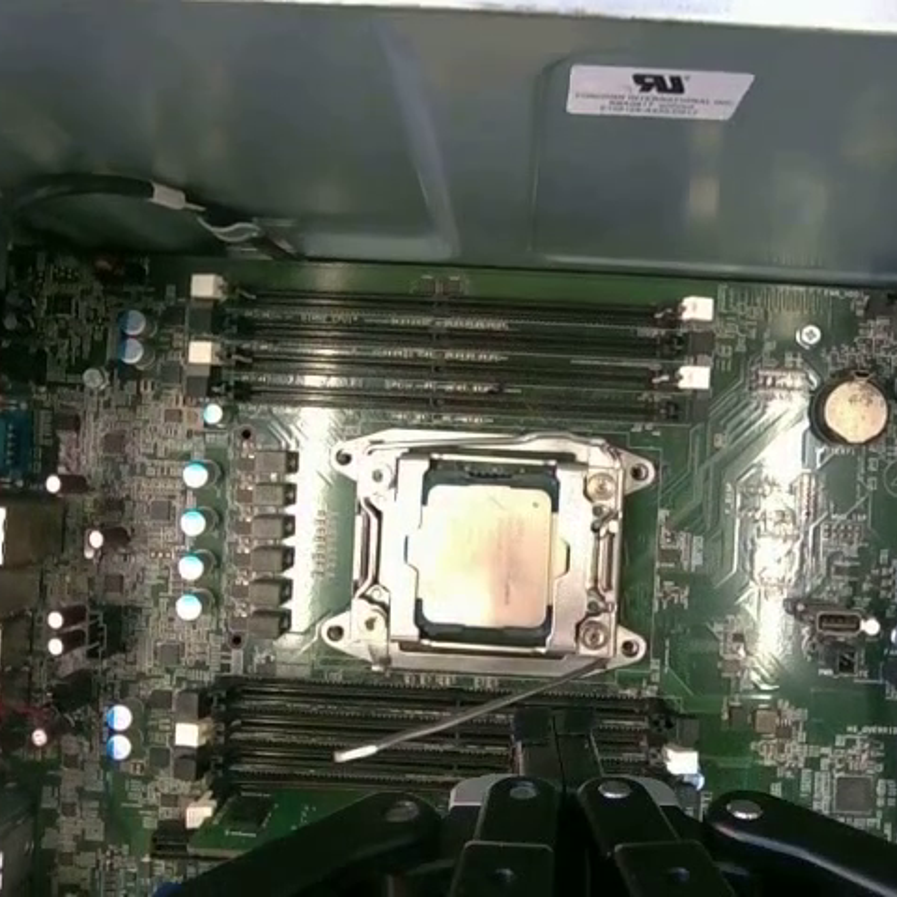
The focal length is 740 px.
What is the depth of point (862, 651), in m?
0.236
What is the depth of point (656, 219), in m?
0.192
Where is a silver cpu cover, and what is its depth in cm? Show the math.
Location: (486, 561)
Edges: (356, 545), (619, 559)
Apparent size = sqrt((619 - 356)^2 + (559 - 545)^2) = 263 px
Physical size: about 8.2 cm
Depth = focal length * physical size / apparent size = 740 * 8.2 / 263 = 23.1 cm
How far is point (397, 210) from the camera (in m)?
0.197
